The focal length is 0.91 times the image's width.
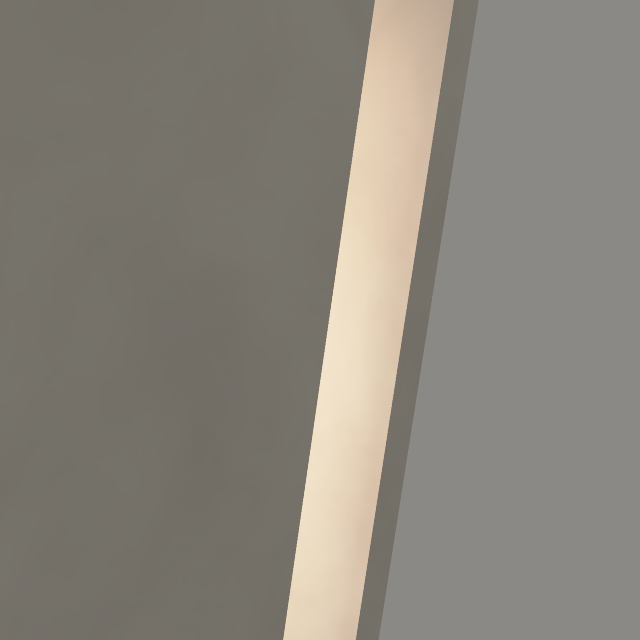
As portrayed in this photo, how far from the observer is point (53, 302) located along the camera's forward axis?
512 millimetres

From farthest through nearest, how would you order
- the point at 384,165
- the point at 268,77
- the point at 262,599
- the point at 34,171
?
1. the point at 384,165
2. the point at 262,599
3. the point at 268,77
4. the point at 34,171

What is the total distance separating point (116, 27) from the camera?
51.5cm

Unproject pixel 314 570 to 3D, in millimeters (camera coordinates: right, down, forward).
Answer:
(-10, 438, 1026)

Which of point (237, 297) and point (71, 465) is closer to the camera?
point (71, 465)

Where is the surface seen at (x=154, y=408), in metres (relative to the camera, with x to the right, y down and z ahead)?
(-0.171, 0.091, 0.606)

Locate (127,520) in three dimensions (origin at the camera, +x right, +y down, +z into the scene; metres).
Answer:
(-0.198, 0.206, 0.603)

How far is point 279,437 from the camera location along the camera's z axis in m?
0.751

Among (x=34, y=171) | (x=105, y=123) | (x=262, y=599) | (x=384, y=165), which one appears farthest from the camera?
(x=384, y=165)

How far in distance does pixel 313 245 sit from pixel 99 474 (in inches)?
14.29

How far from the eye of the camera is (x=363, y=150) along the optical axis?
98.8 cm

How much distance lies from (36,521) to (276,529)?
1.076 feet

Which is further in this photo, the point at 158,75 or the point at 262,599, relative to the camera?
the point at 262,599

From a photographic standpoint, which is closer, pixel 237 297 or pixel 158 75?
pixel 158 75

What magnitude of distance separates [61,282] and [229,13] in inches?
12.65

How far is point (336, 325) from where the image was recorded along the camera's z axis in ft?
3.324

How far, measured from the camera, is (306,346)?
762 millimetres

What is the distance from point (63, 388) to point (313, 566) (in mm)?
657

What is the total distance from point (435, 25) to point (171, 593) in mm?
871

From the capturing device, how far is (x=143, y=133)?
55.0 cm

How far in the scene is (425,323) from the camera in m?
0.966

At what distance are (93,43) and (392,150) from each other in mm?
545

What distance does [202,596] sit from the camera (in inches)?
27.40
